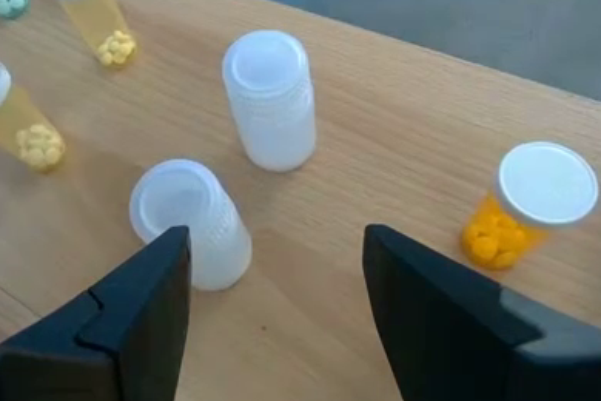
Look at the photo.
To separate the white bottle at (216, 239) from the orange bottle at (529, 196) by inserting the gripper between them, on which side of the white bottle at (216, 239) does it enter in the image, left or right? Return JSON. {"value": "right"}
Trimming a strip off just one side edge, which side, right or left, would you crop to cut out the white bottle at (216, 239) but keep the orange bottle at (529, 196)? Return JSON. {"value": "left"}
